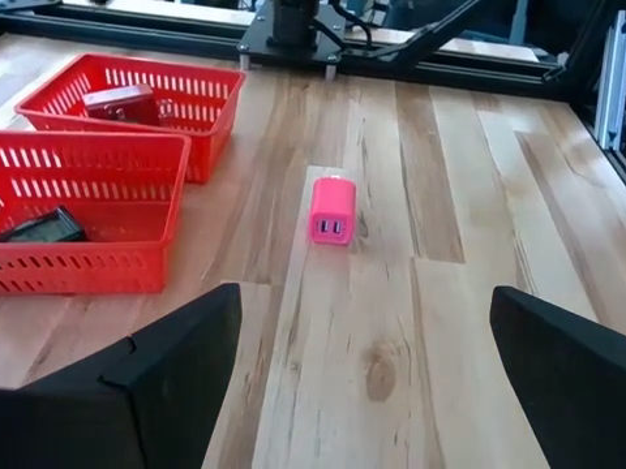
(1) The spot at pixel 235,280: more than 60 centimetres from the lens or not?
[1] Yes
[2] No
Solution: [2] No
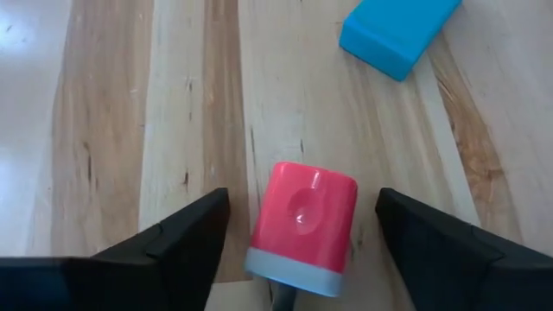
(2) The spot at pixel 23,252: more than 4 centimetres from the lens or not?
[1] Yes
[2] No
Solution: [1] Yes
